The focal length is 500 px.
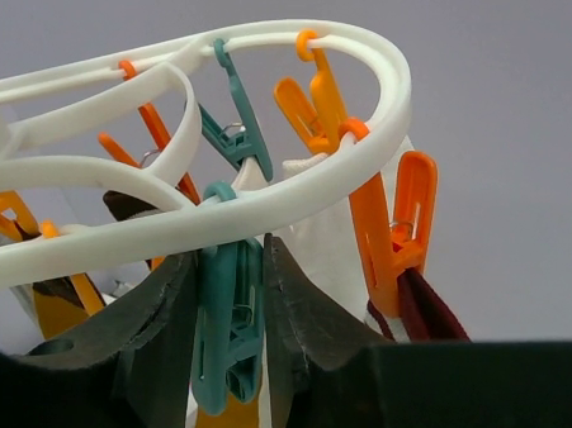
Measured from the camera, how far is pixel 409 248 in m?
0.17

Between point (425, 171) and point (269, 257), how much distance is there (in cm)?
6.7

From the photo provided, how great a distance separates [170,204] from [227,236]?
1.9 centimetres

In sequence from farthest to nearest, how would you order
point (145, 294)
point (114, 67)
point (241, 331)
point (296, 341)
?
point (114, 67) > point (241, 331) > point (145, 294) > point (296, 341)

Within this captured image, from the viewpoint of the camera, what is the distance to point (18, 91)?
20.8 centimetres

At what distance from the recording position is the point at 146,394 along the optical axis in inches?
3.02

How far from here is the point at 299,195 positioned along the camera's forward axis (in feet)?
0.43

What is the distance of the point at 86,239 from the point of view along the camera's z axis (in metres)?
0.12

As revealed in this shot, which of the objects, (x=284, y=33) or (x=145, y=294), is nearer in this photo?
(x=145, y=294)

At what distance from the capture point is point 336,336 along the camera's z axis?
7.9 cm

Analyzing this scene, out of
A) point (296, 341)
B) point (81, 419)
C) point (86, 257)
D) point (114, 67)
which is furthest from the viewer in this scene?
point (114, 67)

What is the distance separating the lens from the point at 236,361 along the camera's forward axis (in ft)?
0.49

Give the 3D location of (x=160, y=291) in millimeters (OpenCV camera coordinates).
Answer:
(-26, 16, 101)

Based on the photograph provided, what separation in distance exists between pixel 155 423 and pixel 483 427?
0.215 feet

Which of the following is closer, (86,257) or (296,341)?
(296,341)

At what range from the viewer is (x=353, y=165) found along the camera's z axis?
0.458 ft

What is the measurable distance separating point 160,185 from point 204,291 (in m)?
0.03

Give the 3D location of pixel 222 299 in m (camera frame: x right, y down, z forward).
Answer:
(-0.017, 0.023, 0.136)

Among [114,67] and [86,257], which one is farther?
[114,67]

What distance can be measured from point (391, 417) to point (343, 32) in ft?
0.61

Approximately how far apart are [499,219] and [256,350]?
290mm

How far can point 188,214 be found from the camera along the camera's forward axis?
0.13m

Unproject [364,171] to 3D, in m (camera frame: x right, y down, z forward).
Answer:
(0.022, -0.012, 0.142)
